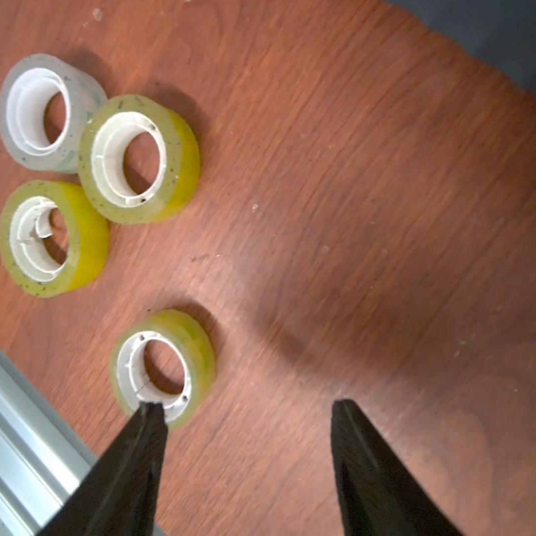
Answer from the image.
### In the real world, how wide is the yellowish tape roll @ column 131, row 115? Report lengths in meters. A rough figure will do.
The real-world width of the yellowish tape roll @ column 131, row 115 is close to 0.05m.

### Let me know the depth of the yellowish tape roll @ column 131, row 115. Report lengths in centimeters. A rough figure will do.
The yellowish tape roll @ column 131, row 115 is at a depth of 13cm.

